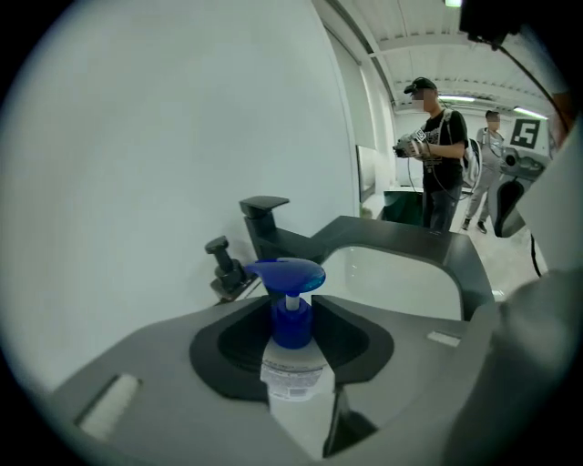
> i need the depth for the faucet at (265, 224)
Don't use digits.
twenty-two centimetres
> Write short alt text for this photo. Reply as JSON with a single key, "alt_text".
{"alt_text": "Wide-angle view from a gripper beside a sink with a dark faucet, with two people standing in the background of a white room."}
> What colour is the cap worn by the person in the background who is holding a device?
Black
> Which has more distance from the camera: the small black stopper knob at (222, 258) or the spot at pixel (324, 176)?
the spot at pixel (324, 176)
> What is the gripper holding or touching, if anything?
A pump bottle with a blue top
